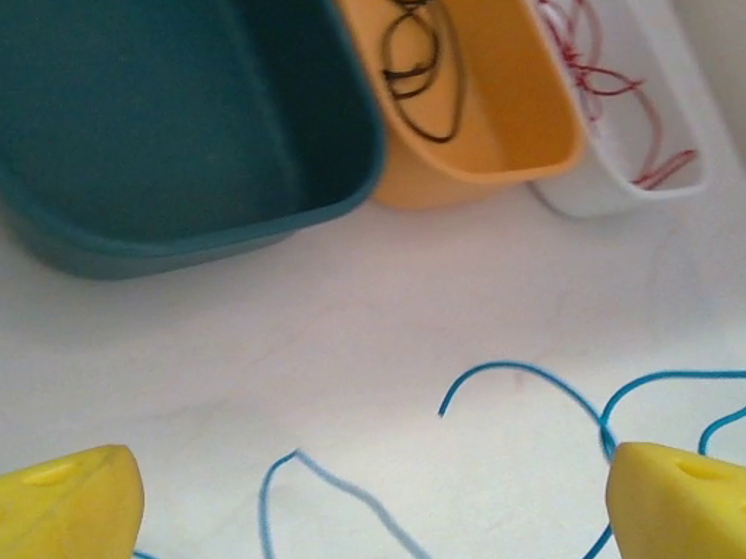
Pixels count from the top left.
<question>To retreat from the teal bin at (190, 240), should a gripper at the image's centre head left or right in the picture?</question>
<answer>right</answer>
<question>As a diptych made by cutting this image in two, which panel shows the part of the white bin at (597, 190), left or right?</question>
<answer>right</answer>
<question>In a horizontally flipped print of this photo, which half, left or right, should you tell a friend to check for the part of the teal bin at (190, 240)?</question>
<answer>right</answer>
